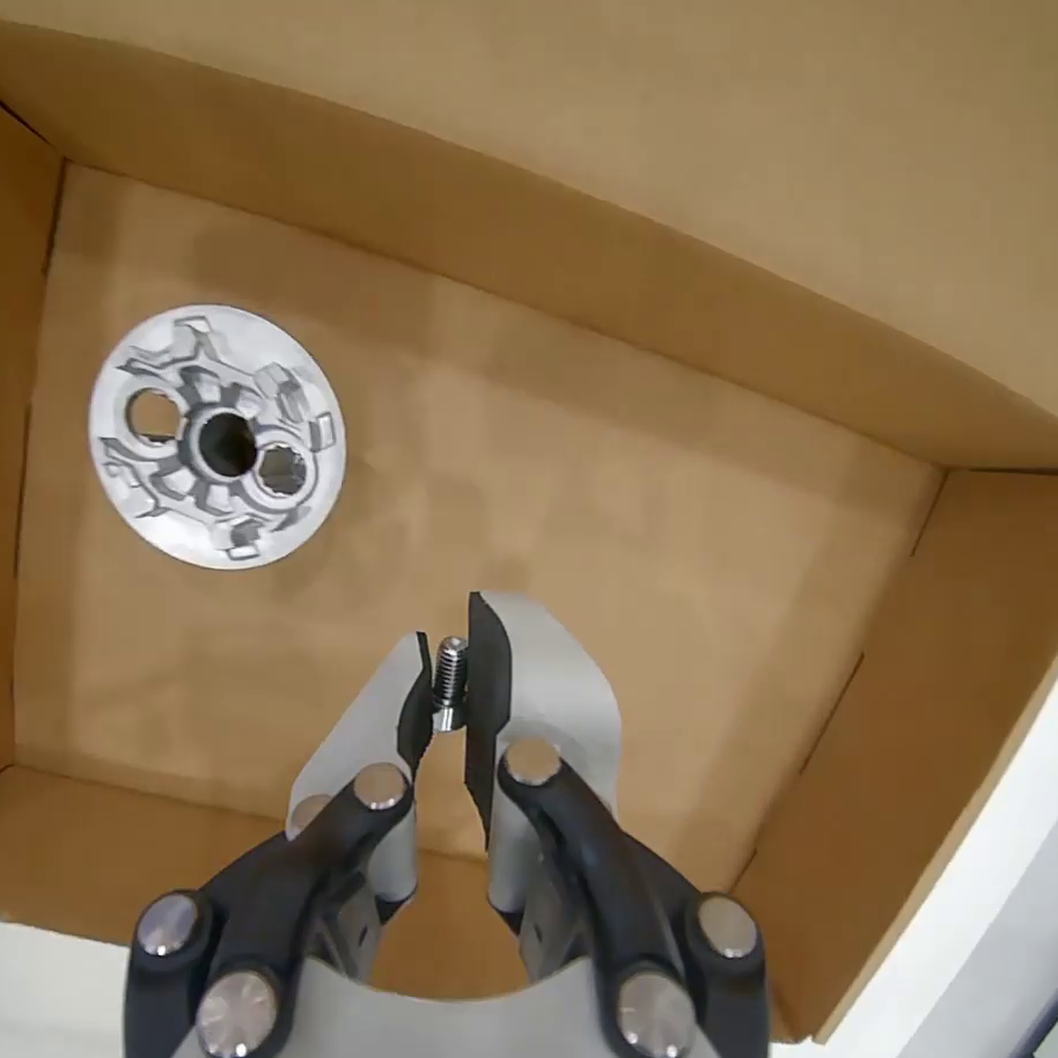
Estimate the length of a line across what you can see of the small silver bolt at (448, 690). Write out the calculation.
True size: about 2.1 cm
Edges: (446, 731), (451, 636)
Size in pixels = sqrt((451 - 446)^2 + (731 - 636)^2) = 95 px
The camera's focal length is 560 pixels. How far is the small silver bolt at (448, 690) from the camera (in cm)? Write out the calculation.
Depth = focal length * true size / size in pixels = 560 * 2.1 / 95 = 12.4 cm
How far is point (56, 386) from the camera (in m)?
0.17
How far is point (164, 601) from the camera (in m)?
0.19
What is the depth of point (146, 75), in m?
0.10
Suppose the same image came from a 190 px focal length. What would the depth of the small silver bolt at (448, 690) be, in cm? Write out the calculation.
Depth = focal length * true size / size in pixels = 190 * 2.1 / 95 = 4.2 cm
